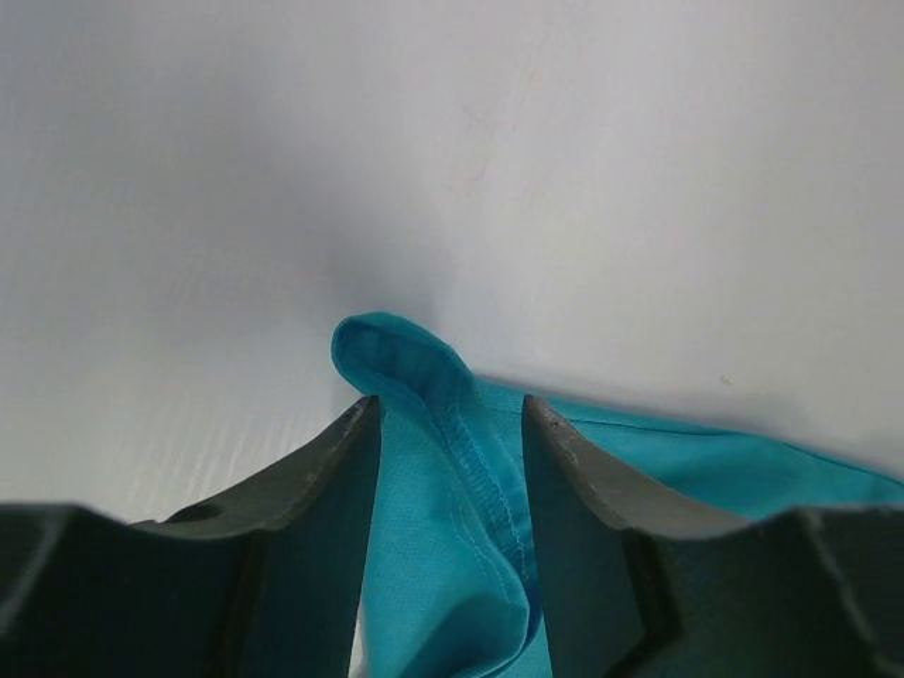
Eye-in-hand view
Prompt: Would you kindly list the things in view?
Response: Two dark gripper fingers, a teal cloth and a pale surface.

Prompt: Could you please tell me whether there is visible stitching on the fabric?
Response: Yes, there is.

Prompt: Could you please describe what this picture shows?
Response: A dark two-fingered gripper is positioned over a piece of teal fabric with a raised, stitched edge, lying on a plain pale surface.

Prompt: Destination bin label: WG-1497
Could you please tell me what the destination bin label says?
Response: The destination bin label says WG-1497.

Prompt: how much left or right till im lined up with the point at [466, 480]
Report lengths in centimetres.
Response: 0.5 to the right

